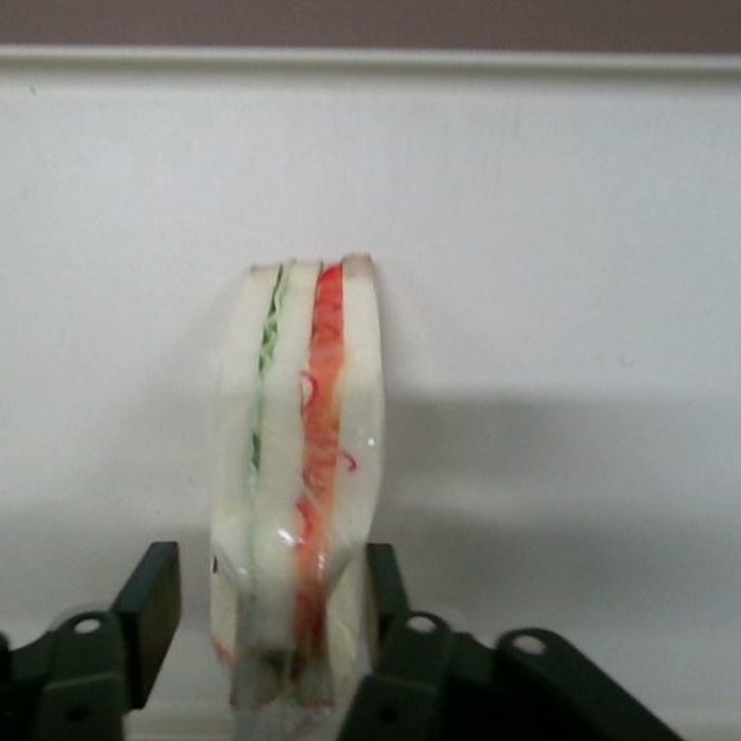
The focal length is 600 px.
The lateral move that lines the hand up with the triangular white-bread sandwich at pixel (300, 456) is 0.7 cm to the right.
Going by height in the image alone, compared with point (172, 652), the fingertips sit higher.
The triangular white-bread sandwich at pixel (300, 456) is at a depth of 15.4 cm.
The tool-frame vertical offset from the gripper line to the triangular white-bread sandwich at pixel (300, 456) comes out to 3.4 cm up.
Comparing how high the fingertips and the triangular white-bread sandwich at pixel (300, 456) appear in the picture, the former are lower.
